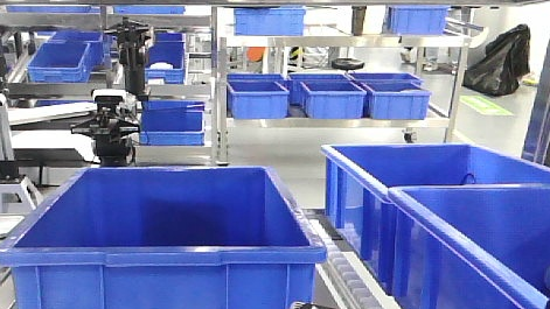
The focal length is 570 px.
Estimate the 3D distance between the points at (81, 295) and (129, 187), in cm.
44.5
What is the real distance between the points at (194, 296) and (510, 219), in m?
0.51
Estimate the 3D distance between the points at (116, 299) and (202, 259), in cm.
10.9
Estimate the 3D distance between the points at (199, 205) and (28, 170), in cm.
94.8
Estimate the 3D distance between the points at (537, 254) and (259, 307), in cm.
48.6
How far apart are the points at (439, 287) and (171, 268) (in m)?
0.34
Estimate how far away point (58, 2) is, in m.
1.10
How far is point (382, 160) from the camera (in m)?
1.29
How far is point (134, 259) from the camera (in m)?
0.60
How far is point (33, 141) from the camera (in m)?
1.83
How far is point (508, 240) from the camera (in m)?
0.86
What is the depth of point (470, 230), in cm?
85.8
